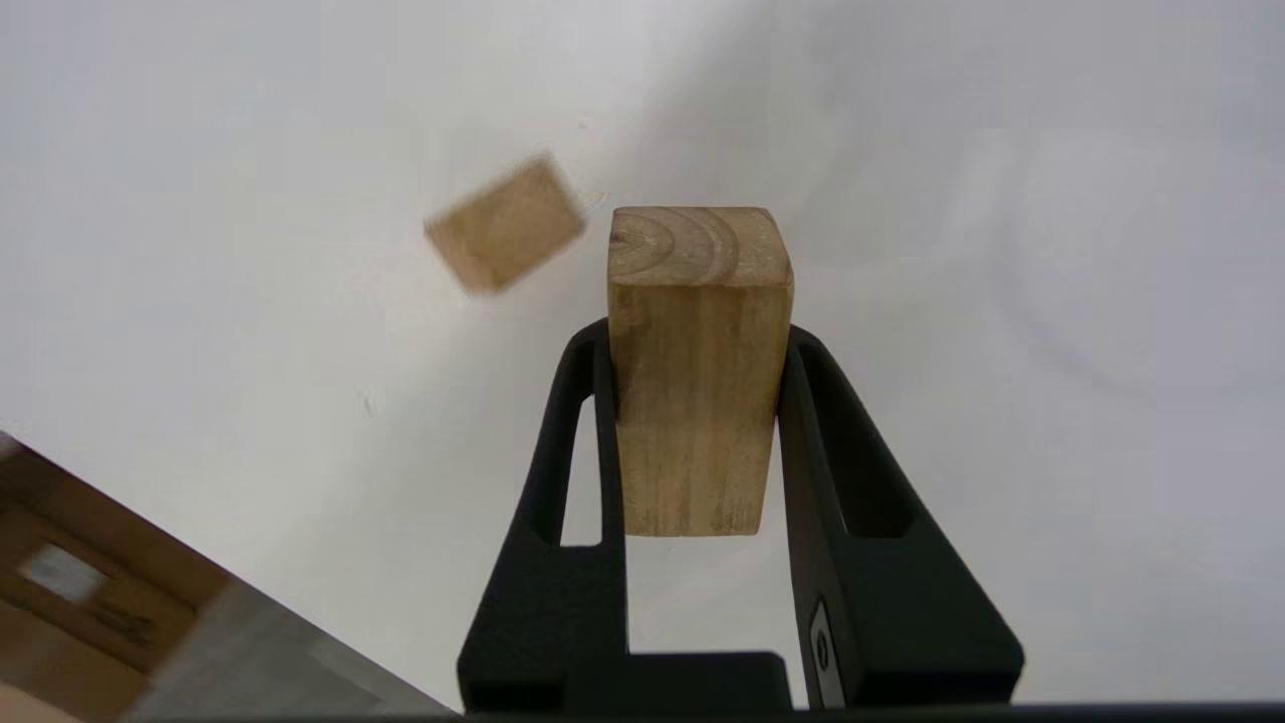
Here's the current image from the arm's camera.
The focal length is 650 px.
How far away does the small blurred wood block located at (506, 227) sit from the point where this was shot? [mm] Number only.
192
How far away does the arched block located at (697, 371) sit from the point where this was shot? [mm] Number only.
109
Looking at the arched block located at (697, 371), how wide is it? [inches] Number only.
1
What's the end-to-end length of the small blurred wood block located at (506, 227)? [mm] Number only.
47
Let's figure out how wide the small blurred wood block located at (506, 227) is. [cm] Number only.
3
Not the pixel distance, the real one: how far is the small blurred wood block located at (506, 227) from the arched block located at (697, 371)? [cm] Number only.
11
